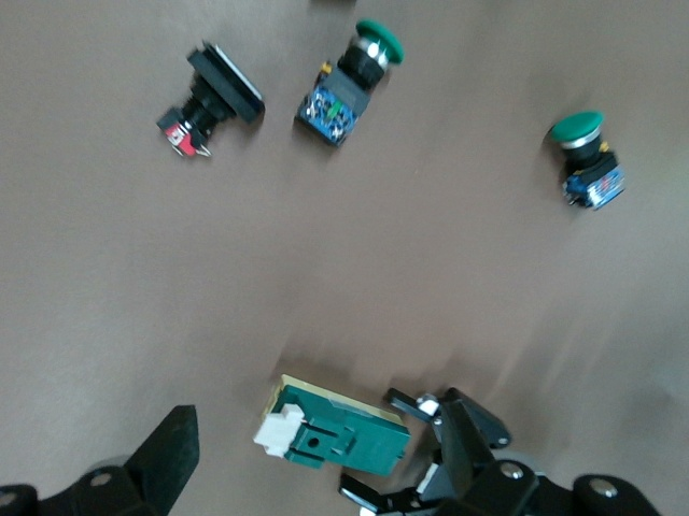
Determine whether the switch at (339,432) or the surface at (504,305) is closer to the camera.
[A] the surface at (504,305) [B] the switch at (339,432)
[B]

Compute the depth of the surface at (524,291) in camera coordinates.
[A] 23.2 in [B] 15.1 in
[B]

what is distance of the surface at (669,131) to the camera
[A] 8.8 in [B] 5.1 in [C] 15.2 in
[C]

